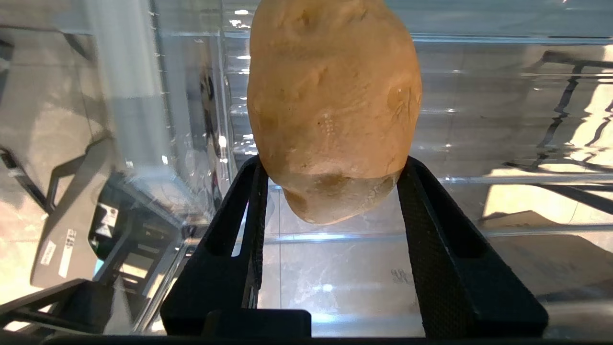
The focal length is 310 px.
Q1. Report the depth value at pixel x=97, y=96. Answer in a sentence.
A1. Seen from the camera, pixel x=97, y=96 lies at a depth of 101.7 cm.

